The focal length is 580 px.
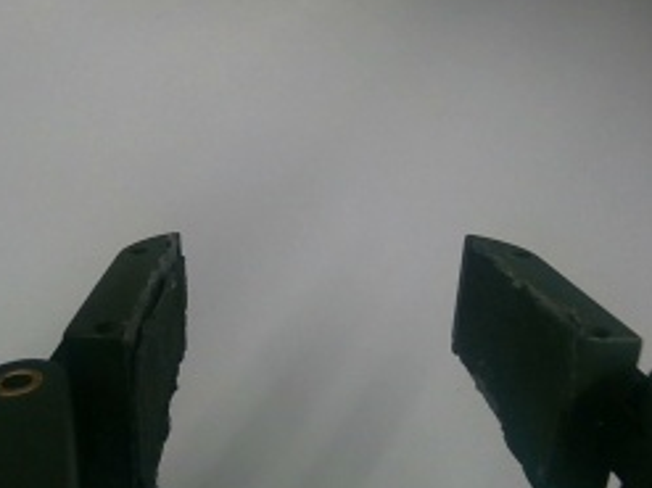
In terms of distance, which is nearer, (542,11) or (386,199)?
(386,199)

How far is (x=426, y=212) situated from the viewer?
0.23 m

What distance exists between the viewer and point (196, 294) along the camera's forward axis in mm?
198

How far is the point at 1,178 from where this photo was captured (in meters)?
0.21

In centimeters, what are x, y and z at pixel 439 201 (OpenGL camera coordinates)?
(4.5, 1.7, -23.4)

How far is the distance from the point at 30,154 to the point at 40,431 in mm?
193

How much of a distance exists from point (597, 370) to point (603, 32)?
282 millimetres

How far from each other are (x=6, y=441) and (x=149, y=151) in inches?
7.31

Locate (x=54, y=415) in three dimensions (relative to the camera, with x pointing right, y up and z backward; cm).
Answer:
(-3.0, -1.9, -6.1)

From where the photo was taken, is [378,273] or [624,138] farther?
[624,138]

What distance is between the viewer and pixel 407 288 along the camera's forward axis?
0.21 m

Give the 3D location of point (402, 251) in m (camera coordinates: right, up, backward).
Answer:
(0.028, -0.003, -0.219)

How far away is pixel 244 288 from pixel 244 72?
0.11 metres

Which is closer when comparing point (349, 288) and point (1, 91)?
point (349, 288)

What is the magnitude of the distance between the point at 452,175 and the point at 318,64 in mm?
83

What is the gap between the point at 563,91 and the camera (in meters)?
0.28

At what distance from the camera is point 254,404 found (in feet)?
0.59

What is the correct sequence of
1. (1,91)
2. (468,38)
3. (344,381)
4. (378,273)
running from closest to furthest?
1. (344,381)
2. (378,273)
3. (1,91)
4. (468,38)

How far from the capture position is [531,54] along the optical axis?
0.948 feet

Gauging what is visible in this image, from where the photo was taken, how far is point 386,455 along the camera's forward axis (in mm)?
179

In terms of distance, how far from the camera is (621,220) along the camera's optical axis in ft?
0.79

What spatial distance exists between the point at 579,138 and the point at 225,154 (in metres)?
0.15

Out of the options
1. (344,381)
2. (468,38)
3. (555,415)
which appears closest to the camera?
(555,415)
